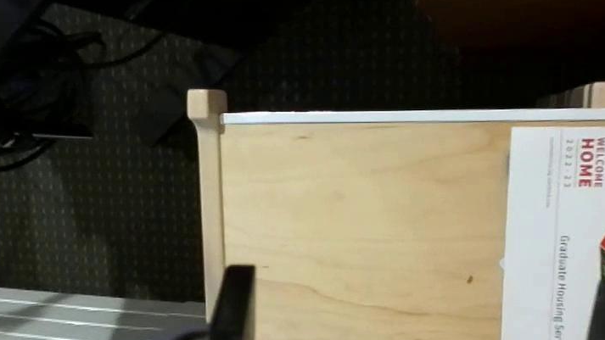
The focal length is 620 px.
Input: depth from camera for the flat wooden pull-out tray at pixel column 367, row 210
A: 816 millimetres
B: 494 millimetres
C: 299 millimetres
D: 1349 millimetres
Output: B
Input: Between the surface at column 267, row 339 and the flat wooden pull-out tray at pixel column 367, row 210, how far is it?
A: 144 millimetres
B: 215 millimetres
C: 96 millimetres
D: 322 millimetres
Output: A
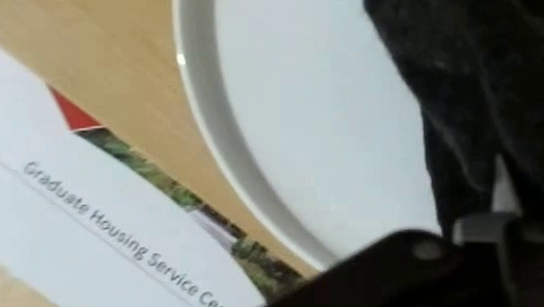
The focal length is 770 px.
Input: depth from camera for the white plate at pixel column 310, row 68
A: 1220 millimetres
B: 622 millimetres
C: 317 millimetres
Output: C
Input: Between the surface at column 45, row 13 and the white plate at pixel column 310, row 68, how far is it?
A: 73 millimetres
B: 111 millimetres
Output: B
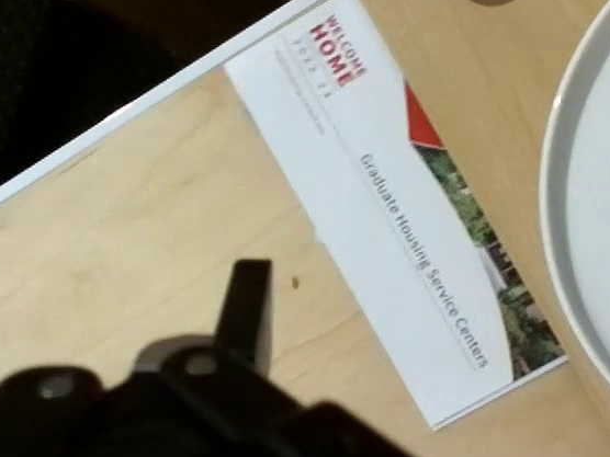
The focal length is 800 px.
Input: depth from camera for the surface at column 27, row 15
A: 2016 millimetres
B: 3357 millimetres
C: 1210 millimetres
Output: C
Input: Between the surface at column 496, row 214 and the surface at column 177, row 239, how far is it?
A: 299 millimetres
B: 171 millimetres
Output: B
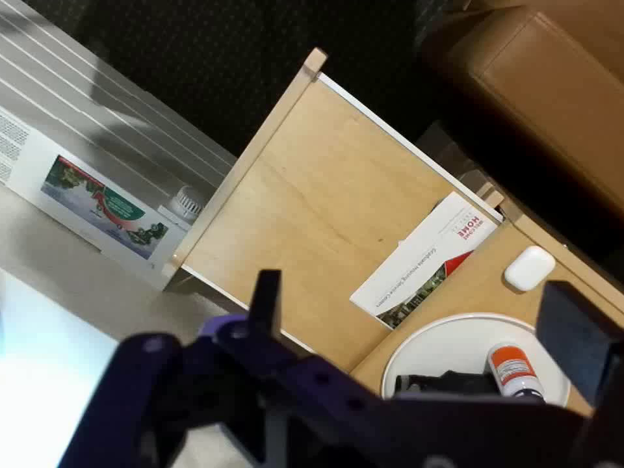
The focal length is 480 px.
Input: depth from camera for the plate at pixel column 426, row 344
A: 1120 millimetres
B: 682 millimetres
Output: B
Input: Between the plate at pixel column 426, row 344 and the surface at column 336, row 398, how far is it?
A: 224 millimetres
B: 376 millimetres
C: 631 millimetres
Output: C
